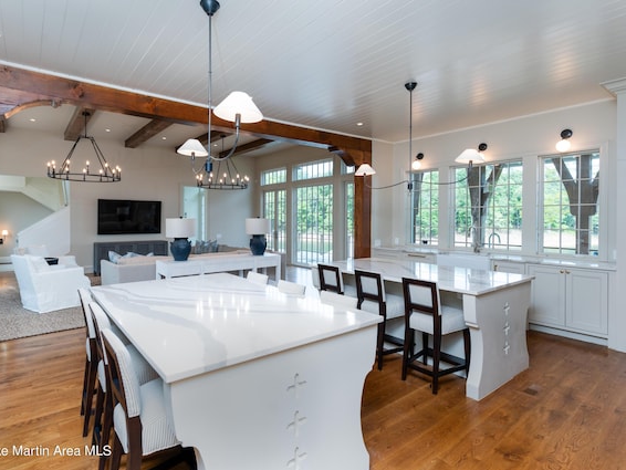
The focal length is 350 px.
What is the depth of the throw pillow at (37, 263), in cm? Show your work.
Edge pixels: (25, 257), (49, 268)
Physical span ≈ 39.0 cm
Apparent span = √((49 - 25)² + (268 - 257)²) = 26 px
Distance = focal length · physical span / apparent span = 350 · 39.0 / 26 = 525.0 cm
